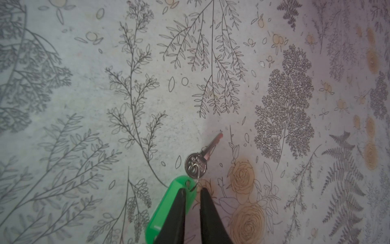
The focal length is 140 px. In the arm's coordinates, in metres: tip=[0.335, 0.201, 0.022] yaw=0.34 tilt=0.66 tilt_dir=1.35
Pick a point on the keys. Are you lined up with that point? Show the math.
Keys: at (195, 166)
Where the gripper would land, going straight down: (187, 193)
Offset right in the picture ~ 0.008 m
Offset up in the picture ~ 0.016 m
Picture right, in the arm's axes = (cos(yaw), sin(yaw)) = (cos(0.34), sin(0.34)) = (0.943, 0.333)
Picture up, in the arm's axes = (-sin(yaw), cos(yaw)) = (-0.333, 0.943)
Move = offset right * picture right + offset up * picture up = 0.008 * (0.943, 0.333) + 0.016 * (-0.333, 0.943) = (0.002, 0.018) m
Target = tip + move = (0.335, 0.201) + (0.002, 0.018) = (0.337, 0.219) m
Distance to move = sqrt(0.002**2 + 0.018**2) = 0.018 m
Lined up (within 0.02 m)? 0.018 < 0.02, so yes
